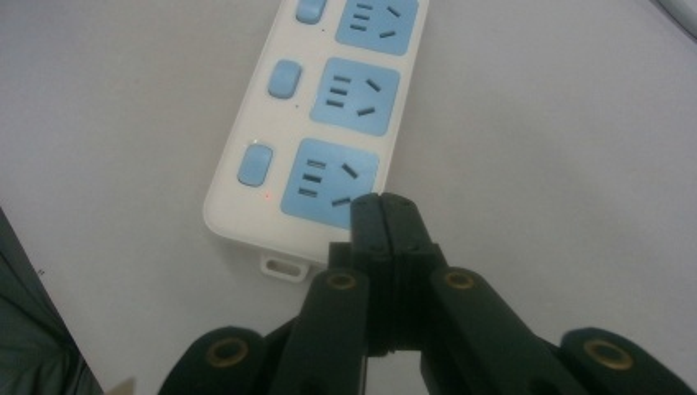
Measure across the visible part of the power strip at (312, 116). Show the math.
Physical span: about 6.9 cm
Endpoints: (247, 91), (393, 147)
Span in pixels = sqrt((393 - 247)^2 + (147 - 91)^2) = 156 px
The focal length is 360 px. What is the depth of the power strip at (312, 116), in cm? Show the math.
Depth = focal length * physical span / span in pixels = 360 * 6.9 / 156 = 15.9 cm
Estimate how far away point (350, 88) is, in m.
0.16
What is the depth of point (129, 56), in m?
0.20
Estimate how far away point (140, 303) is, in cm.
16.2
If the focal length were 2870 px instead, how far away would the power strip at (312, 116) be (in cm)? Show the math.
Depth = focal length * physical span / span in pixels = 2870 * 6.9 / 156 = 126.9 cm
